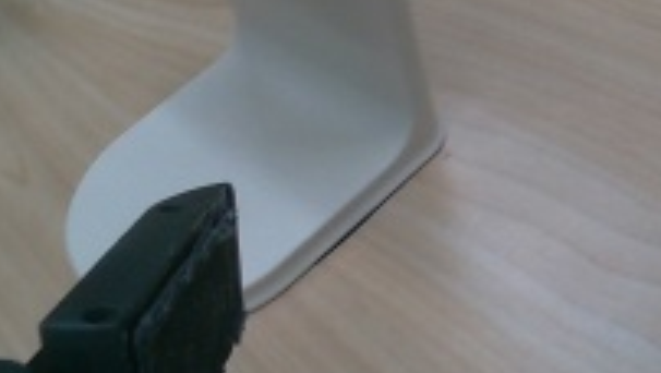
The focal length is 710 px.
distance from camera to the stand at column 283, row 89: 27.8 centimeters
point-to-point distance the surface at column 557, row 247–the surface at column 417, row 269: 4.5 centimeters
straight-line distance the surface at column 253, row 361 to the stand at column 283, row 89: 10.7 centimeters
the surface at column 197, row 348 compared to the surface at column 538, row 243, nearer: the surface at column 197, row 348
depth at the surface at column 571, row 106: 25.1 centimeters
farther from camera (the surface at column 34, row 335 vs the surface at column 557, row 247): the surface at column 34, row 335
